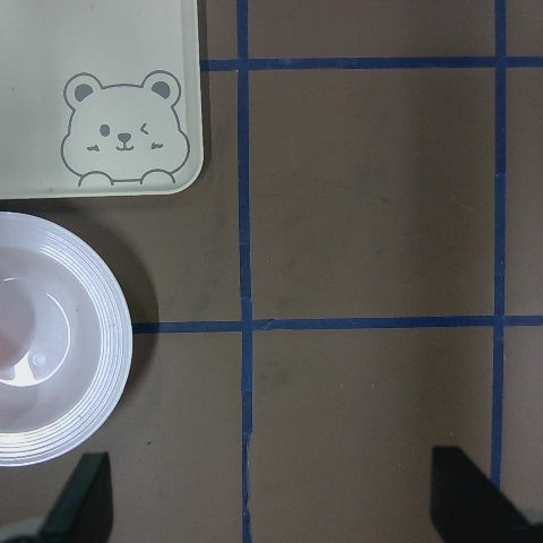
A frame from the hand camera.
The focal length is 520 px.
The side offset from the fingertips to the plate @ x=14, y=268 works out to 20.6 cm to the left.
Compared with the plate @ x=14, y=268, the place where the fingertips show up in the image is lower.
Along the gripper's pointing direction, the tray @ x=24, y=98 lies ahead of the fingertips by 32.7 cm.
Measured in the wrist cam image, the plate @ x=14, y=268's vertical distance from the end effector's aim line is 3.2 cm up.
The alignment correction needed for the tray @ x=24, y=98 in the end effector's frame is 19.6 cm to the left and 18.4 cm up.
